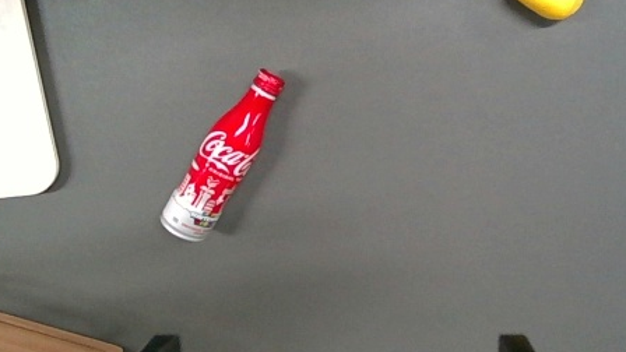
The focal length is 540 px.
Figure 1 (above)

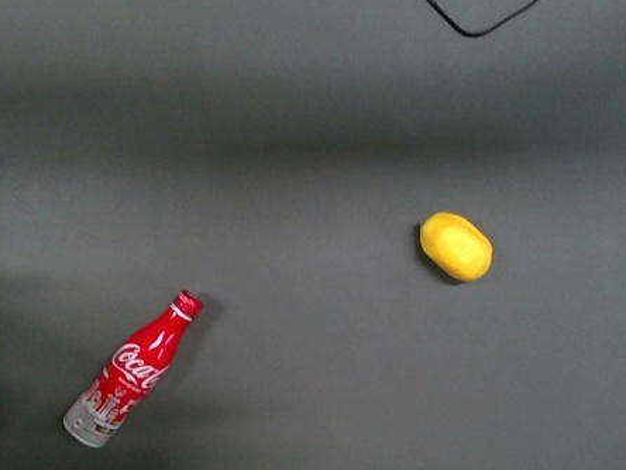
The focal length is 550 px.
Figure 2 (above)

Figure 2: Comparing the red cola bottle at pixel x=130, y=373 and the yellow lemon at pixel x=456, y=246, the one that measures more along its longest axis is the red cola bottle.
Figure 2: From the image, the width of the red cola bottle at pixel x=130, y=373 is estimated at 5.4 cm.
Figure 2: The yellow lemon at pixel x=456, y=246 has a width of 5.7 cm.
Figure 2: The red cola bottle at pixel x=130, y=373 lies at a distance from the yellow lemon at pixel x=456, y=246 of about 35.6 cm.
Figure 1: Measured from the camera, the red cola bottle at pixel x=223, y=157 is 53.0 cm away.
